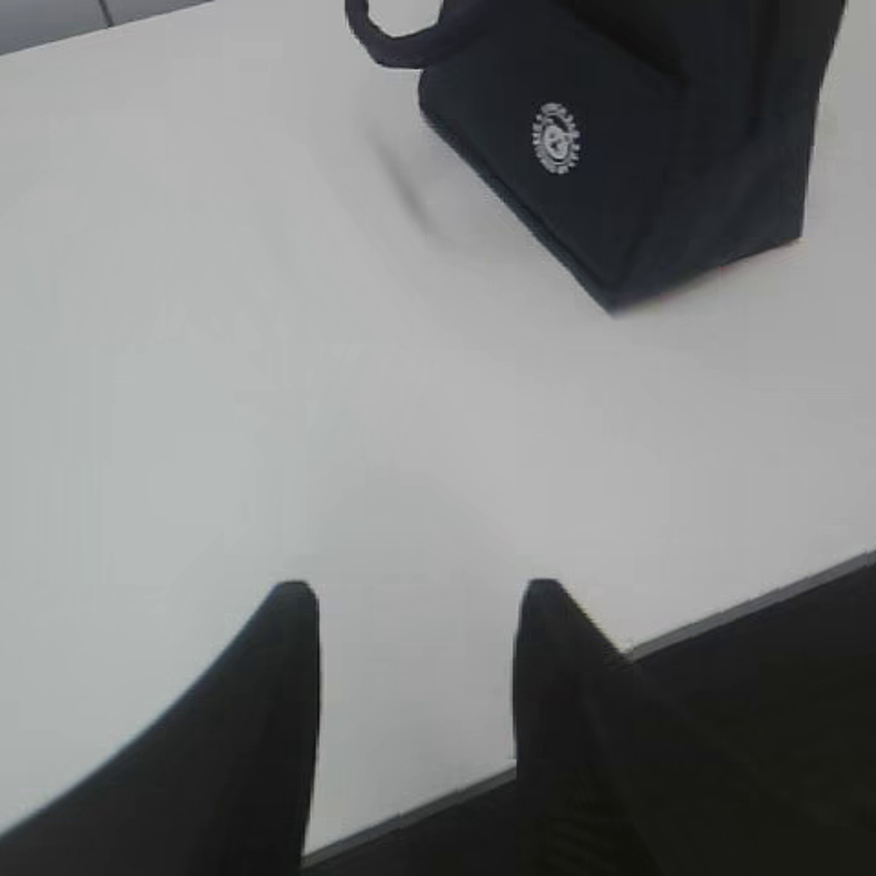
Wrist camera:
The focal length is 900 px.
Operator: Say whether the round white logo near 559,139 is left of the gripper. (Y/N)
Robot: N
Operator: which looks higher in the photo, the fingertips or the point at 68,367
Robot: the point at 68,367
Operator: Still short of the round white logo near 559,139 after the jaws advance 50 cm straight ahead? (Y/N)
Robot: N
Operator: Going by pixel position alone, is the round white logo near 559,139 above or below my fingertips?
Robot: above
